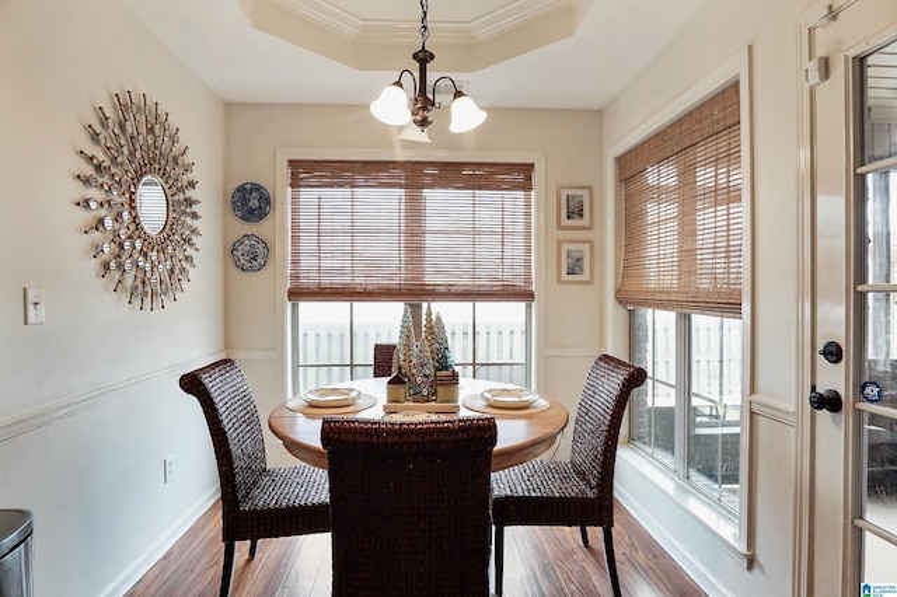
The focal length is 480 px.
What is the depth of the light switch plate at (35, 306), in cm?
160.8
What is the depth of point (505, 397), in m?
2.012
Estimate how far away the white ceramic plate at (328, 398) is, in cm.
200.4
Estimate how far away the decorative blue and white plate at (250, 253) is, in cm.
310.7
